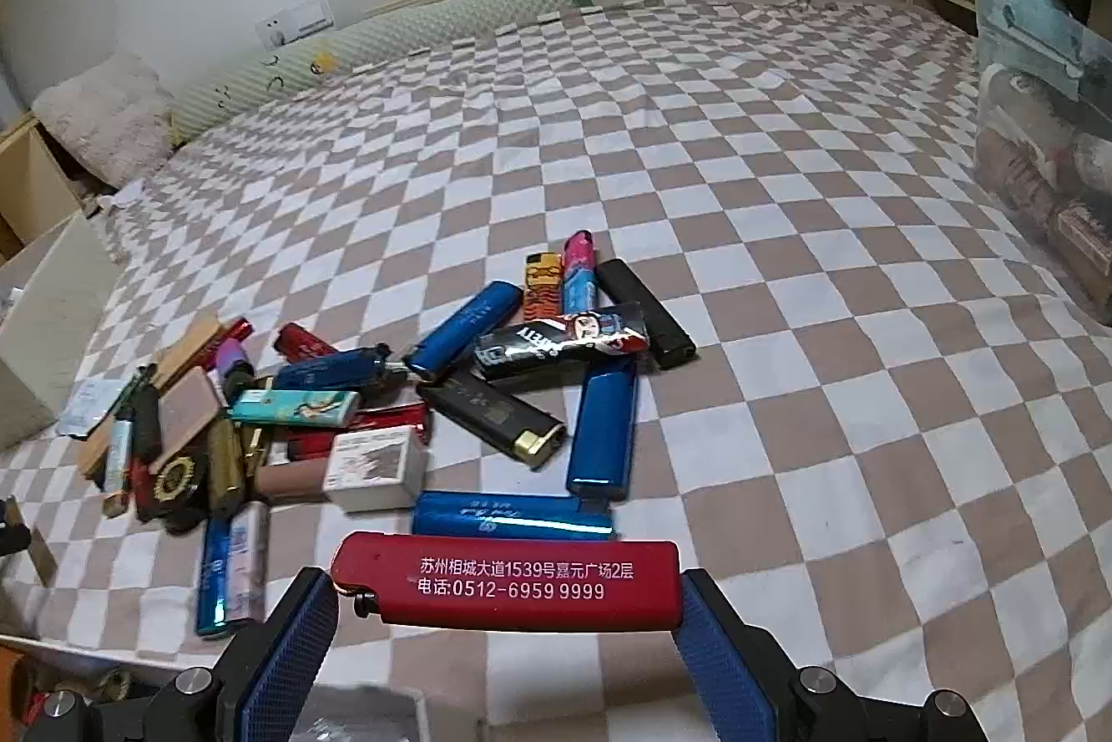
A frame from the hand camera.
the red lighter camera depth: 10.8 cm
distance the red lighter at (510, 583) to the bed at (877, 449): 17.0 cm
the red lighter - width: 2.1 cm
